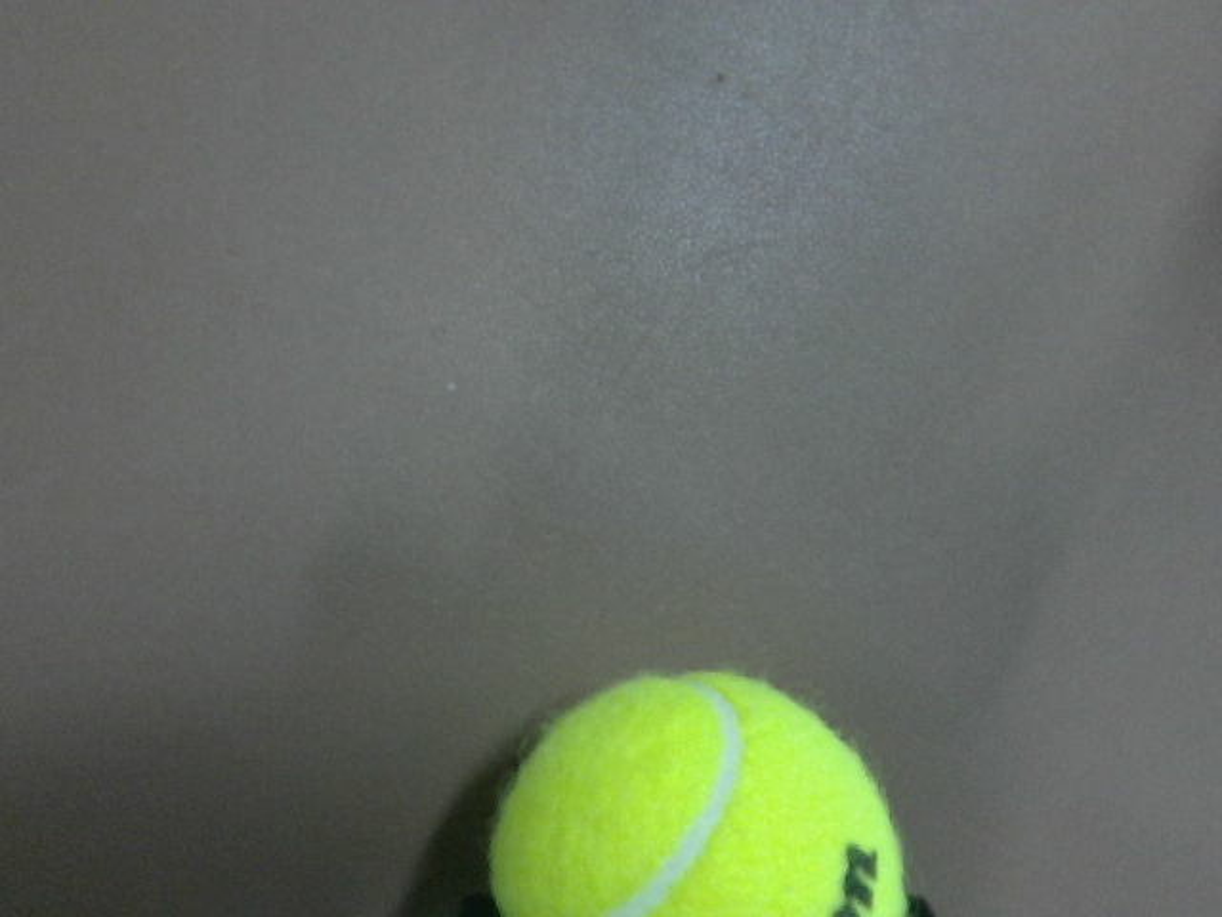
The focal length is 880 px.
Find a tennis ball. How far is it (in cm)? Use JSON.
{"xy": [694, 793], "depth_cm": 13.0}
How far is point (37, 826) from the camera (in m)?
0.160
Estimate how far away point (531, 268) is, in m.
0.179
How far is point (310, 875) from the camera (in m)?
0.168
